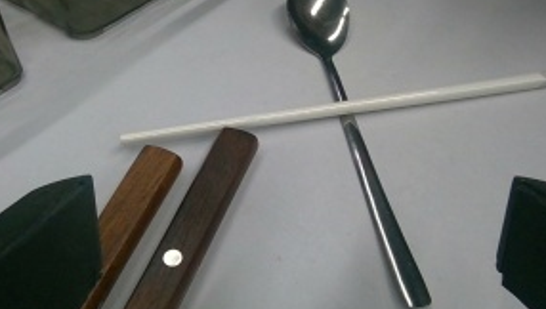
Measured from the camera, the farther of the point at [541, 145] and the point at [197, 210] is the point at [541, 145].
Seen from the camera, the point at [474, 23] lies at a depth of 264 millimeters.
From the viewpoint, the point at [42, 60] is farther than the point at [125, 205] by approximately 56 millimeters.
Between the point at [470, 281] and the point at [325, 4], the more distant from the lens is the point at [325, 4].
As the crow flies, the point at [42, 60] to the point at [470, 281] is 207 millimeters.
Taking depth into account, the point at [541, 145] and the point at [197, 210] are 165 millimeters apart.
